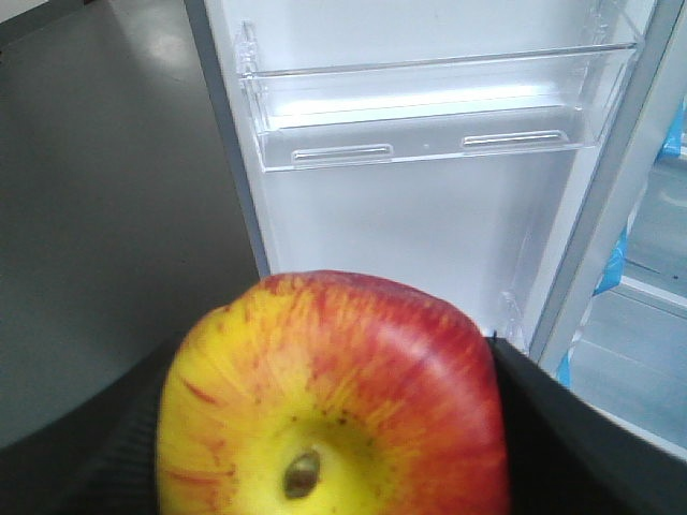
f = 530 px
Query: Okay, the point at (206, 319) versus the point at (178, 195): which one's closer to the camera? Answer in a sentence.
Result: The point at (206, 319) is closer to the camera.
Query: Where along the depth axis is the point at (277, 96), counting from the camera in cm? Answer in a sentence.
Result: That's 44.8 cm.
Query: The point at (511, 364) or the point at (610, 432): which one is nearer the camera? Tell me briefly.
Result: Going with the point at (610, 432).
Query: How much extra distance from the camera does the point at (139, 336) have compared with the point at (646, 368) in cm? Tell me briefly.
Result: Approximately 35.8 cm.
